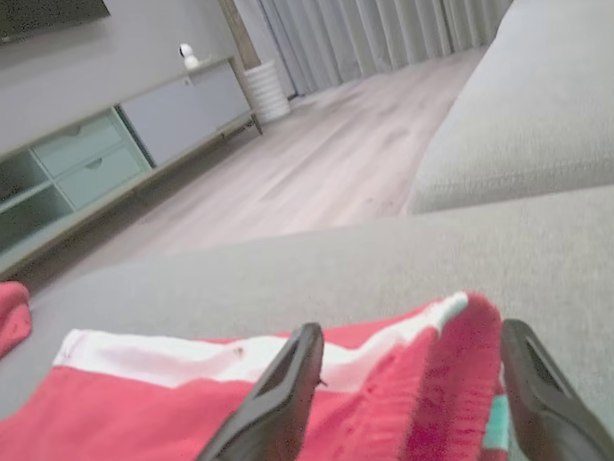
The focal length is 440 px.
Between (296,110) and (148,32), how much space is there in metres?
1.039

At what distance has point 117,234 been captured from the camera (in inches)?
90.94

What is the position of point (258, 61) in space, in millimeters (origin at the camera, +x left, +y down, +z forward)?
(317, -1189, 3507)

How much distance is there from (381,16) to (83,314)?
3.624m

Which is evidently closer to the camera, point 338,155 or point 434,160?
point 434,160

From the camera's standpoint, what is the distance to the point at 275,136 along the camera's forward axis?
9.768 feet

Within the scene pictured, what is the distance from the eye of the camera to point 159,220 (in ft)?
7.299

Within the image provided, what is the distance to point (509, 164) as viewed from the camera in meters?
0.461

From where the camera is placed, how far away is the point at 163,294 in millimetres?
400

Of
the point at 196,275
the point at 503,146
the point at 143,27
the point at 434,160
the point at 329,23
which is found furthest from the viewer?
the point at 329,23

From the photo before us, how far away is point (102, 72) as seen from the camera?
2757 millimetres

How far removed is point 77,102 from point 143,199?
55.1cm

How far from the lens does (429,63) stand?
10.874 ft

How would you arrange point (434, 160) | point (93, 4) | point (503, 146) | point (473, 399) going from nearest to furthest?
1. point (473, 399)
2. point (503, 146)
3. point (434, 160)
4. point (93, 4)

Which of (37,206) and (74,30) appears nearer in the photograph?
(37,206)

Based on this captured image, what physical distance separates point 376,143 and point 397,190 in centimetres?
62.2

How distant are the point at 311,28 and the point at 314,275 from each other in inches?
153.91

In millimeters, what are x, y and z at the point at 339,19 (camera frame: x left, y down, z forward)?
(-271, -1634, 3725)

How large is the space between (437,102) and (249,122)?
61.43 inches

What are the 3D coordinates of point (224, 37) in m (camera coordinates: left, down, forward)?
(0.555, -1.351, 3.539)

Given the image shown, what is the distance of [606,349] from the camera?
151 mm

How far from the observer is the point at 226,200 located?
211.3 cm

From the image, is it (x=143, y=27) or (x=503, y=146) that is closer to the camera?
(x=503, y=146)
